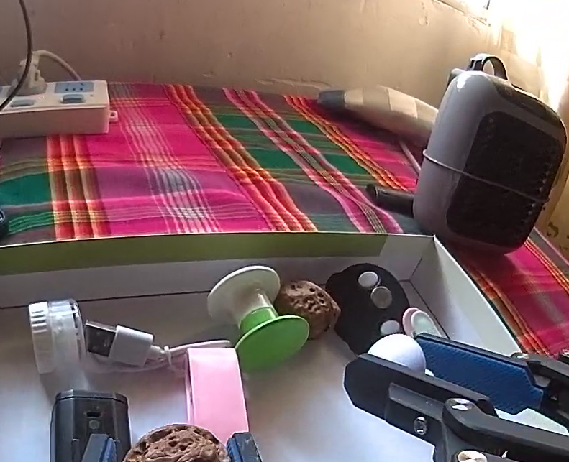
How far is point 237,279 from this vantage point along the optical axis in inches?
6.91

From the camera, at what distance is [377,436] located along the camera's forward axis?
17.0 centimetres

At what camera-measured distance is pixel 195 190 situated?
0.281m

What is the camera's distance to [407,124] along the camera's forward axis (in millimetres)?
484

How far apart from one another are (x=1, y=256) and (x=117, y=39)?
1.246ft

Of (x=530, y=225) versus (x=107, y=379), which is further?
(x=530, y=225)

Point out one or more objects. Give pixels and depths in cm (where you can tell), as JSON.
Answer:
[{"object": "black block", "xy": [91, 421], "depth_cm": 11.6}, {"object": "USB plug", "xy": [116, 342], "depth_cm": 15.1}, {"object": "clear jar", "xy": [55, 335]}]

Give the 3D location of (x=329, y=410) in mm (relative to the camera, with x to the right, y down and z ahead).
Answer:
(21, 73, 173)

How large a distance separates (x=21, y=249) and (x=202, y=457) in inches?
4.50

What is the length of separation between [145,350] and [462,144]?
24.2cm

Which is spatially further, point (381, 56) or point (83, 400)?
point (381, 56)

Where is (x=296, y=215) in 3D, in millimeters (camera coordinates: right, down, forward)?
(8, -11, 295)

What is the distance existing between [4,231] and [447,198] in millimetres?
282

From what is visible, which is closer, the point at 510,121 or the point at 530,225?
the point at 510,121

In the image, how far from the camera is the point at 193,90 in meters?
0.466

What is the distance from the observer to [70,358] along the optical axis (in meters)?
0.139

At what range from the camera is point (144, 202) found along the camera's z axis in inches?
10.20

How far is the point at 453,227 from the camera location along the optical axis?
12.29 inches
